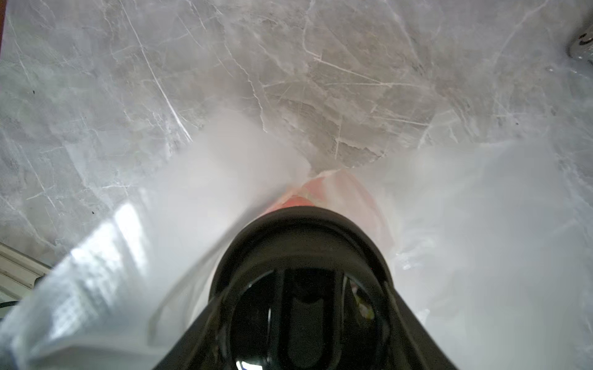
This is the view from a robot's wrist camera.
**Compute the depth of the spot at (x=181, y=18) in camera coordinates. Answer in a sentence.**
The distance between the lens and the spot at (x=181, y=18) is 10.9 inches.

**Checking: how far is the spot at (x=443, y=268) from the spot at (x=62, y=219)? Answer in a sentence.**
The vector from the spot at (x=443, y=268) to the spot at (x=62, y=219) has a length of 22.3 inches.

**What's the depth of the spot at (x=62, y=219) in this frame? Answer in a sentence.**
The camera is separated from the spot at (x=62, y=219) by 13.3 inches.

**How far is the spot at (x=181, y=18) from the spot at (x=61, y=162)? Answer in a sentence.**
The spot at (x=181, y=18) and the spot at (x=61, y=162) sit about 11.2 inches from each other.

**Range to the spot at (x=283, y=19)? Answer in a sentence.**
Along the camera's viewing axis, the spot at (x=283, y=19) is 10.1 inches out.

